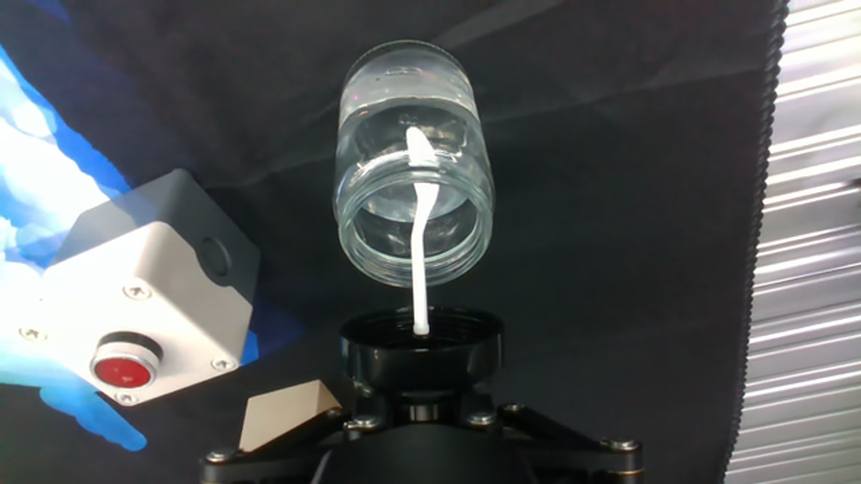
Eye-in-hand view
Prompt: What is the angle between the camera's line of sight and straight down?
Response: 43 degrees.

